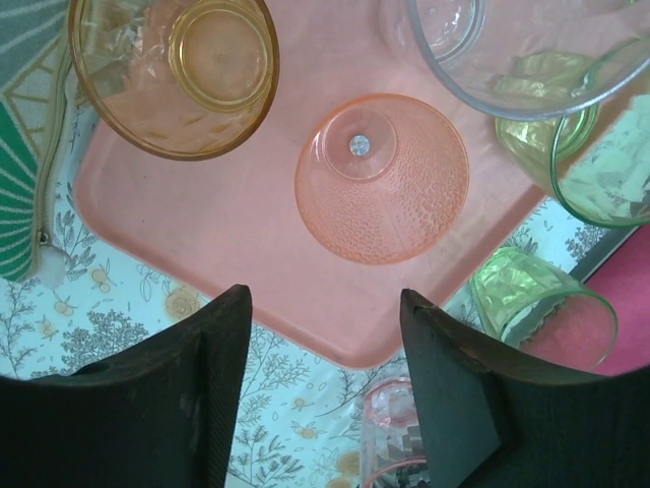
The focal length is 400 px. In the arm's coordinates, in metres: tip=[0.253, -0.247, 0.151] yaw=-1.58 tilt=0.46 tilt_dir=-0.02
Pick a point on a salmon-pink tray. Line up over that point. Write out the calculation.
Salmon-pink tray: at (217, 224)
Where the gripper would land: (325, 191)
Offset right in the picture ≈ -0.078 m
Offset up in the picture ≈ -0.023 m
Picture right, in the arm's axes = (cos(yaw), sin(yaw)) = (cos(-1.58), sin(-1.58)) = (-0.009, -1.000)
Picture up, in the arm's axes = (-sin(yaw), cos(yaw)) = (1.000, -0.009)
Move = offset right * picture right + offset up * picture up = -0.078 * (-0.009, -1.000) + (-0.023) * (1.000, -0.009) = (-0.022, 0.078) m
Target = tip + move = (0.253, -0.247) + (-0.022, 0.078) = (0.231, -0.169) m
Length of the move = sqrt((-0.022)^2 + 0.078^2) = 0.081 m
Lined up before moving (within 0.02 m)? 0.081 >= 0.02, so no
